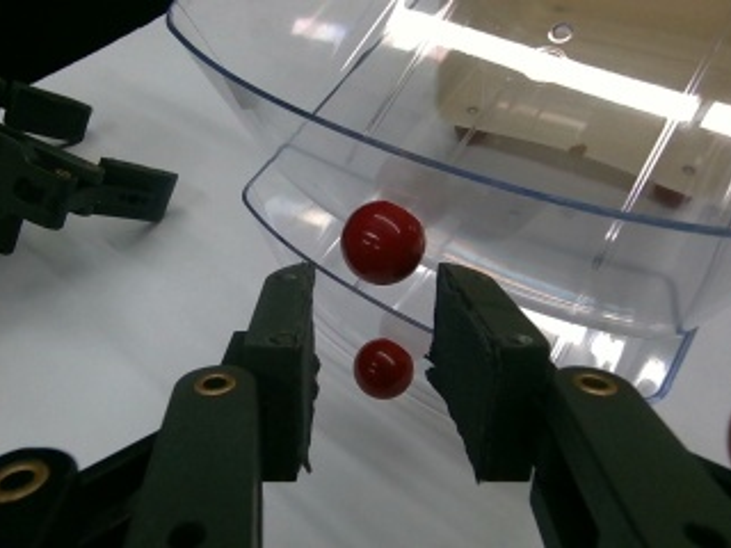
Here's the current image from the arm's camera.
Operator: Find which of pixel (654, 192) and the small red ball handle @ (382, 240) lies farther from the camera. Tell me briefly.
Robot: Probably pixel (654, 192).
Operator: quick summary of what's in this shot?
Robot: A dark gripper is open around red ball knobs on clear plastic drawers with curved fronts, with another dark gripper-like part at the left over a white surface.
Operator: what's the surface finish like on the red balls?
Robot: They're smooth and glossy, with light reflecting off them.
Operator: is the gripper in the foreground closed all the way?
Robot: No, it's open.
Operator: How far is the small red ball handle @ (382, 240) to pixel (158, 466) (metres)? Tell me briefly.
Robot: My estimate is 0.062 metres.
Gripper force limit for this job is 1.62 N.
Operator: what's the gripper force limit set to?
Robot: 1.62 N
